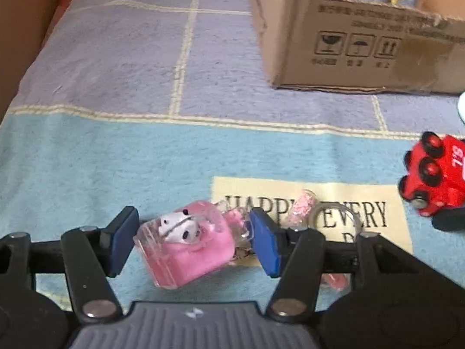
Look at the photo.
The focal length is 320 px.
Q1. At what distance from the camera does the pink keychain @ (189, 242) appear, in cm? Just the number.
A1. 12.6

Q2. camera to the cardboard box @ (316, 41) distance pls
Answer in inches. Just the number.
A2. 7.7

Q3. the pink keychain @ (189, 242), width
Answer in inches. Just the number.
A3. 1.2

